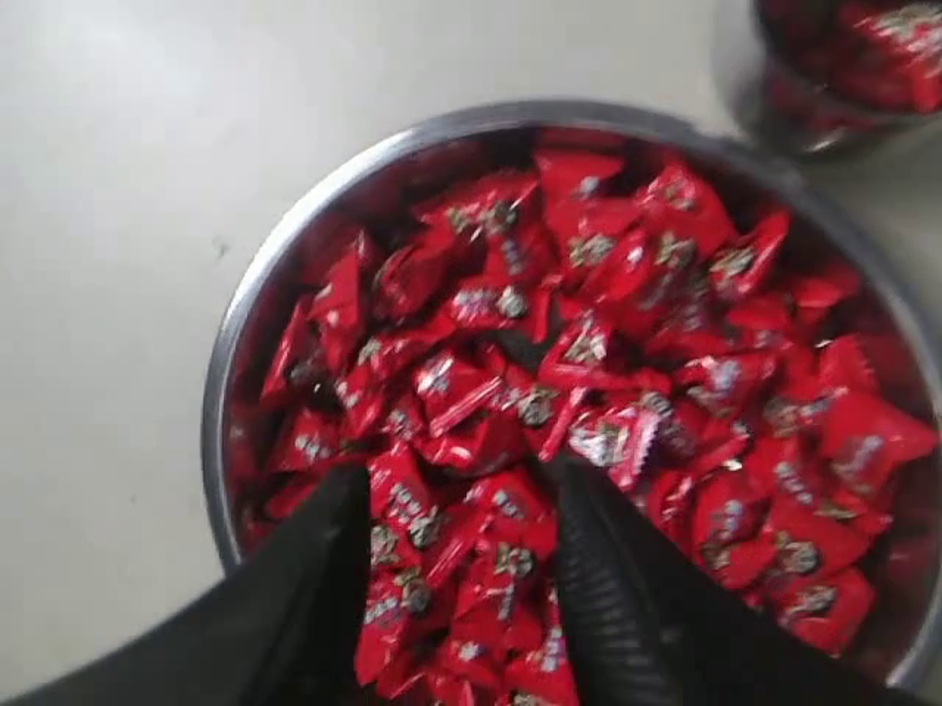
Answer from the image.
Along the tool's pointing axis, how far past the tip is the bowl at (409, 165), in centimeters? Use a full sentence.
Looking down the gripper's axis, the fingertips are behind the bowl at (409, 165) by 13.9 centimeters.

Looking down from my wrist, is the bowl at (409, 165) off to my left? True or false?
true

